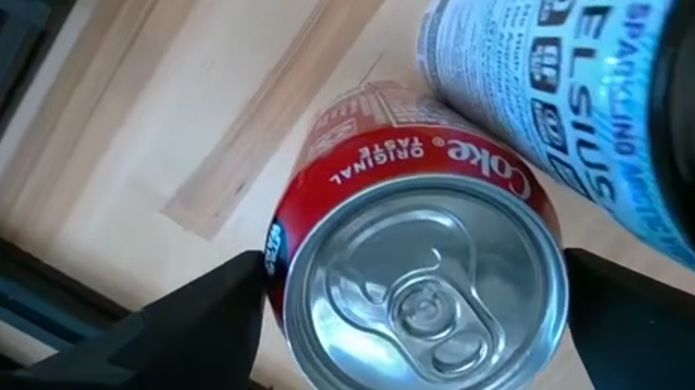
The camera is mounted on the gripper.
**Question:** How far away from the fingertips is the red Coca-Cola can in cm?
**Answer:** 2.1

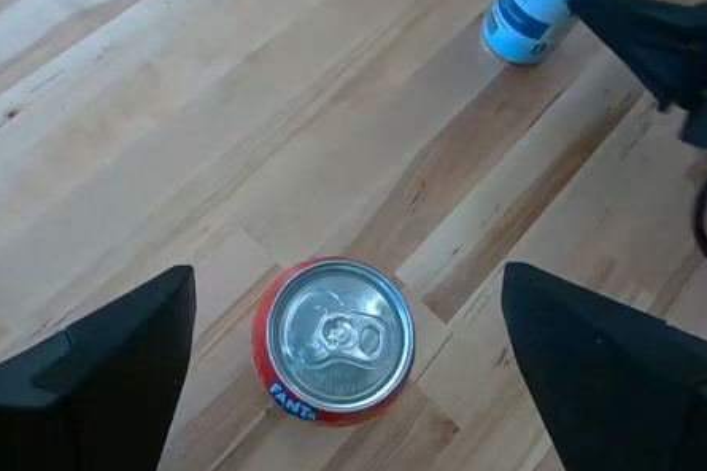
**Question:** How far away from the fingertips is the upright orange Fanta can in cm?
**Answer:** 8.3

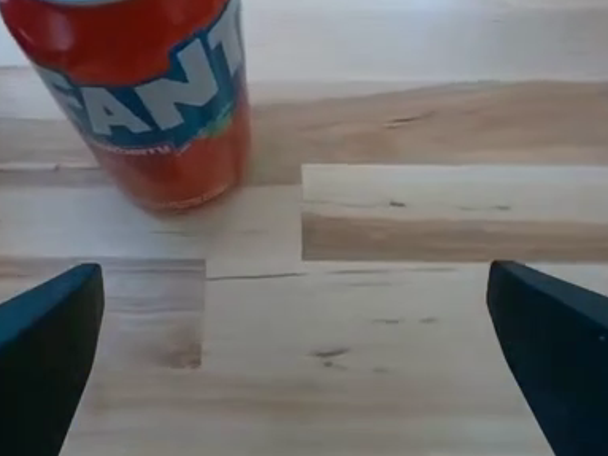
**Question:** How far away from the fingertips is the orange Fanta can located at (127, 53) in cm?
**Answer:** 7.0

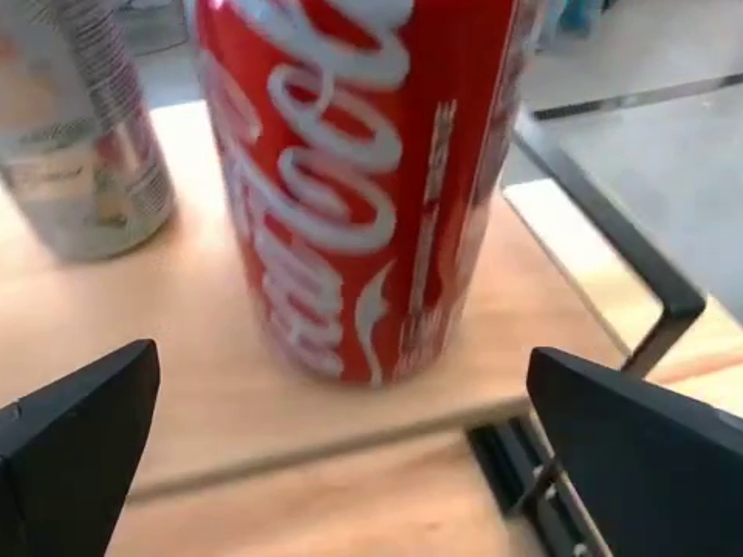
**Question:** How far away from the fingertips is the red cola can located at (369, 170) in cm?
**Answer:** 4.4

